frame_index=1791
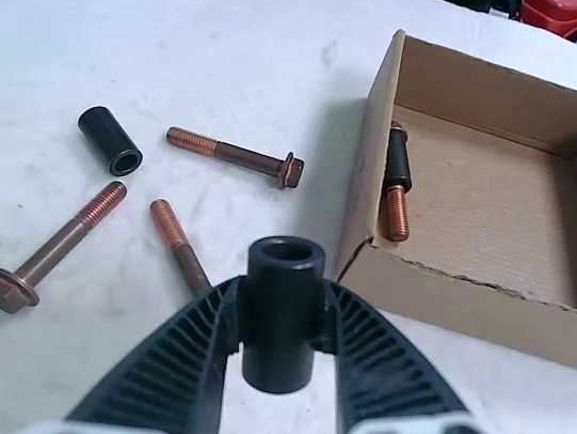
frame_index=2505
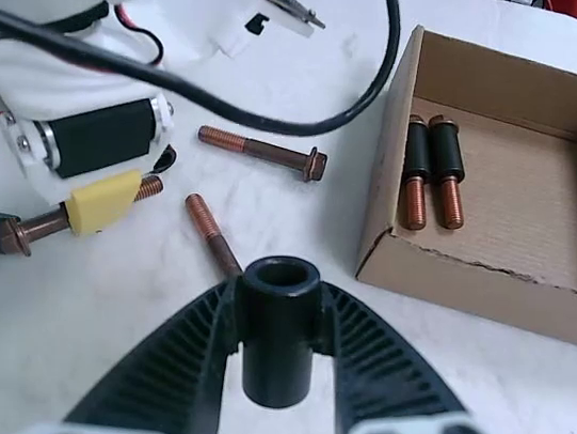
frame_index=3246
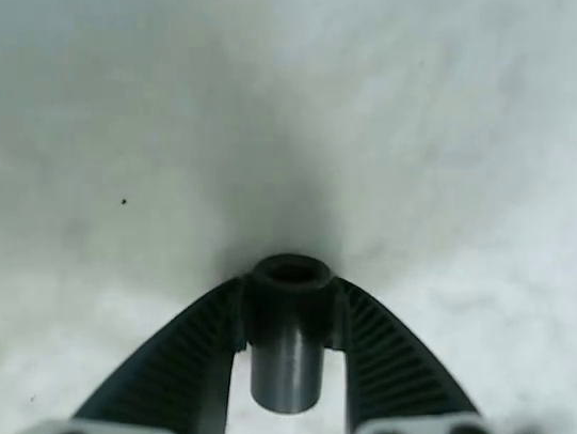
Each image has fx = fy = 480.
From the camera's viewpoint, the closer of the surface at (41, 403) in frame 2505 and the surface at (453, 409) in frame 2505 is the surface at (453, 409) in frame 2505.
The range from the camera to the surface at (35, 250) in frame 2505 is 230 millimetres.
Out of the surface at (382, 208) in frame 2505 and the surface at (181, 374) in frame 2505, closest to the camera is the surface at (181, 374) in frame 2505.
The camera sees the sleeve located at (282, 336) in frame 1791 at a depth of 122 millimetres.
